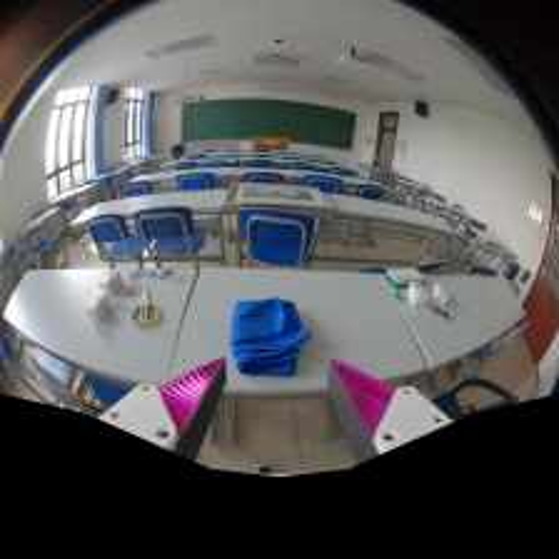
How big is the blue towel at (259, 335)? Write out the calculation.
Actual size: about 15.0 cm
Edge pixels: (233, 333), (305, 339)
Size in pixels = sqrt((305 - 233)^2 + (339 - 333)^2) = 72 px
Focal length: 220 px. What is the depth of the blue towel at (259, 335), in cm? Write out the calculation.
Distance = focal length * actual size / size in pixels = 220 * 15.0 / 72 = 45.8 cm
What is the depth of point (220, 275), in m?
0.647
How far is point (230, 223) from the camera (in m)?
2.717
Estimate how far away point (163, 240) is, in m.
1.357
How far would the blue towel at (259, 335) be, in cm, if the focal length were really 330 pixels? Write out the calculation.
Distance = focal length * actual size / size in pixels = 330 * 15.0 / 72 = 68.8 cm
